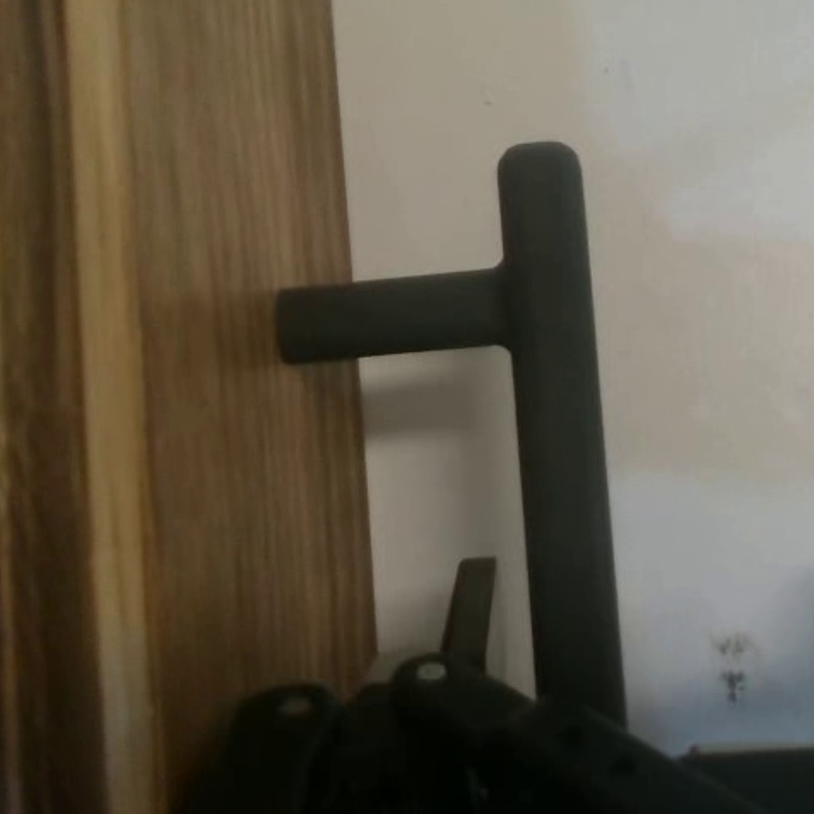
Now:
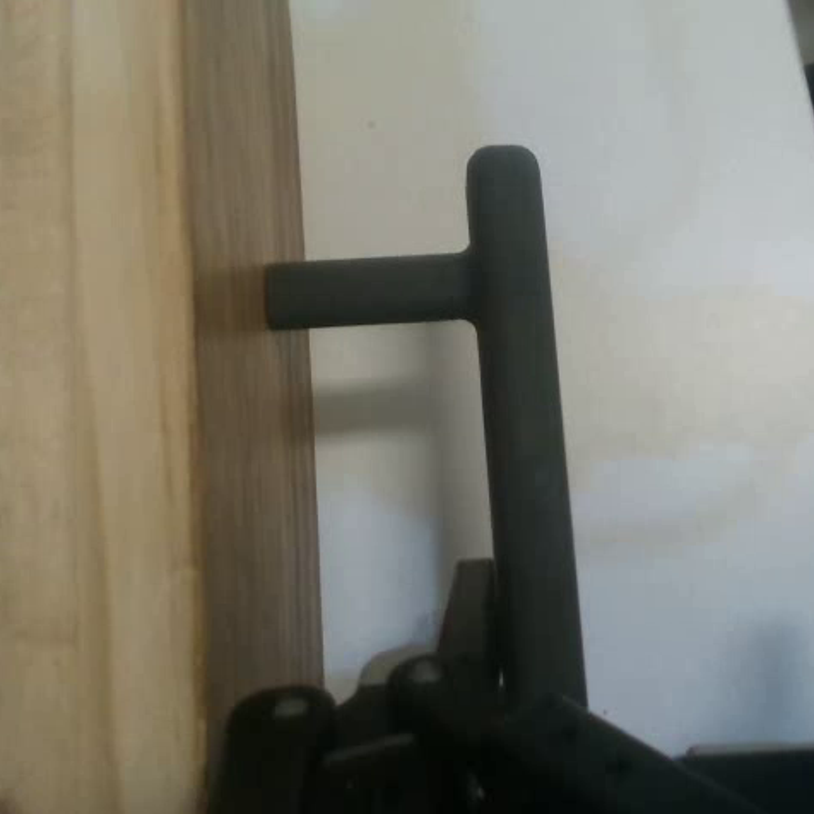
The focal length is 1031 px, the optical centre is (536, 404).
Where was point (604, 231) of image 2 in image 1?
out of view
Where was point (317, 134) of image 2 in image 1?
out of view
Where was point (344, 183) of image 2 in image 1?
out of view
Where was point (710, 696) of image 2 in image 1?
out of view
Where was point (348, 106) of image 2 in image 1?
out of view
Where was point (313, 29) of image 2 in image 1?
out of view
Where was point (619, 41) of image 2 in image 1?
out of view
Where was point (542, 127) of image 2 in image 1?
out of view
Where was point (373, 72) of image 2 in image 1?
out of view
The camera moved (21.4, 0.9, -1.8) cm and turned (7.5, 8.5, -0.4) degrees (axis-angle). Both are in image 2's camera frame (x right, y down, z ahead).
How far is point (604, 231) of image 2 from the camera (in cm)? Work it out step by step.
In image 1: out of view, so can't triangulate
Estimated depth ≈ 28.4 cm
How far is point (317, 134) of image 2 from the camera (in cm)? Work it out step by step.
In image 1: out of view, so can't triangulate
Estimated depth ≈ 28.5 cm
